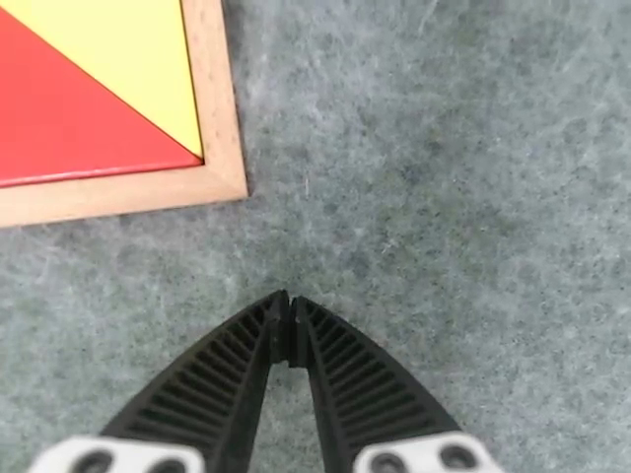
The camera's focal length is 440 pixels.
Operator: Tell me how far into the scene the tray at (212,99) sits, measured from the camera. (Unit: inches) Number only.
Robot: 4.6
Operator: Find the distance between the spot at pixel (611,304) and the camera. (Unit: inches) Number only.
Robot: 5.8
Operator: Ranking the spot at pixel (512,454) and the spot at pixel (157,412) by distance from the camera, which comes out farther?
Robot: spot at pixel (512,454)
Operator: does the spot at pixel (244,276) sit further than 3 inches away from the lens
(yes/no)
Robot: Yes.
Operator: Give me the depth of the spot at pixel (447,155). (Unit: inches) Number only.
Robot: 5.4
